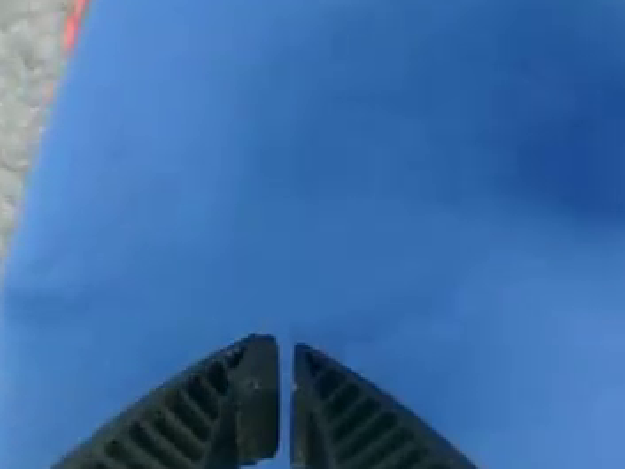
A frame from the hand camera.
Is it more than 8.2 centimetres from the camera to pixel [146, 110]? Yep
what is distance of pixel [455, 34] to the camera 17.4 centimetres from the camera.
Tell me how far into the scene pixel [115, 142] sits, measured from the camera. Roughly 17.9 centimetres from the viewpoint.
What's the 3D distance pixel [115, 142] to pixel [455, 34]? Approximately 7.9 centimetres.
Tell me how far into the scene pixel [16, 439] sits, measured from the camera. 18.9 centimetres.
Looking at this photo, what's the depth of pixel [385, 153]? It's about 17.2 centimetres away.
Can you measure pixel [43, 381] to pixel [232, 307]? It comes to 4.9 centimetres.
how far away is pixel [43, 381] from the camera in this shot It's roughly 18.7 centimetres from the lens.
